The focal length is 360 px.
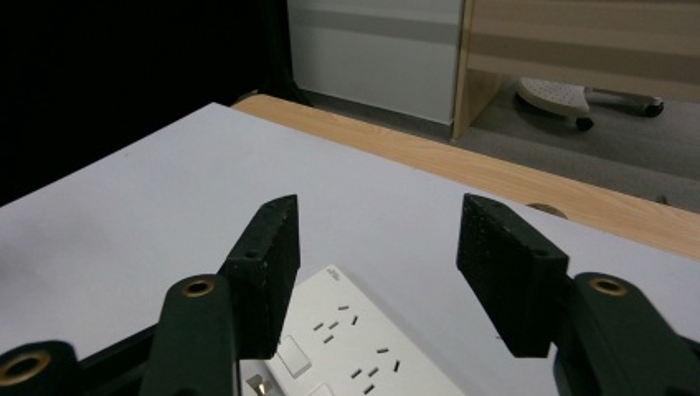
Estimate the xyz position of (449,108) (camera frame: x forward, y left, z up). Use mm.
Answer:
(1476, -413, 369)

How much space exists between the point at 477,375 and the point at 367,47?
4.851 ft

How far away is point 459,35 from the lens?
1.301 metres

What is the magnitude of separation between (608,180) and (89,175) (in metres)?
1.490

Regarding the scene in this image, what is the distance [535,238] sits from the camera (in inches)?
3.01

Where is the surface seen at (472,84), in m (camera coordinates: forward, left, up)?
(1.493, -0.515, 0.471)

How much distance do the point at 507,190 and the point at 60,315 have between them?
0.467m

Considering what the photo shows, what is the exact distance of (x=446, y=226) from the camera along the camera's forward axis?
0.357 meters

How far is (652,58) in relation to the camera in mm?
1060

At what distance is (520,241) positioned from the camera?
75 millimetres

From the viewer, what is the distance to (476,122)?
1.645 meters

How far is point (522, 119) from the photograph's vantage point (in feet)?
5.363

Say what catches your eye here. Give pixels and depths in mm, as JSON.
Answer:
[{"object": "strip", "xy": [347, 347], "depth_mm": 245}]

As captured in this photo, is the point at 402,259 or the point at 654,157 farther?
the point at 654,157

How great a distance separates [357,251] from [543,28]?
3.954 ft

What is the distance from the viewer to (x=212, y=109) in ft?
2.027

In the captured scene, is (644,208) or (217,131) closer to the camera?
(644,208)

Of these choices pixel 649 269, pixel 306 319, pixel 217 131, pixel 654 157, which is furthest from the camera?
pixel 654 157
